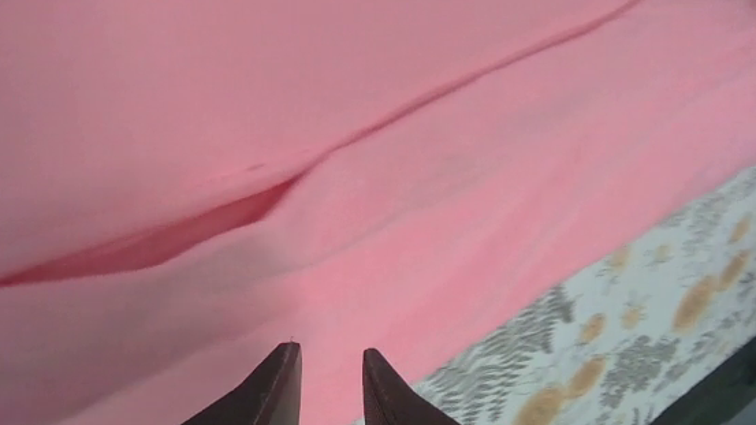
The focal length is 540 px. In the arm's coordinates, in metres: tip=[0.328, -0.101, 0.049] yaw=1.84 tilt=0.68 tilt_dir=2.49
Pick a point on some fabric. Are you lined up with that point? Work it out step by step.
Fabric: pixel (183, 164)
Going straight down, the gripper lands at: (289, 321)
Error right in the picture ~ -0.026 m
Error up in the picture ~ 0.052 m
Picture right, in the arm's axes = (cos(yaw), sin(yaw)) = (cos(1.84), sin(1.84)) = (-0.266, 0.964)
Picture up, in the arm's axes = (-sin(yaw), cos(yaw)) = (-0.964, -0.266)
Move = error right * picture right + error up * picture up = -0.026 * (-0.266, 0.964) + 0.052 * (-0.964, -0.266) = (-0.043, -0.039) m
Goal = tip + move = (0.328, -0.101) + (-0.043, -0.039) = (0.285, -0.140) m
Distance to move = sqrt((-0.043)**2 + (-0.039)**2) = 0.058 m
Lined up (within 0.02 m)? 0.058 >= 0.02, so no
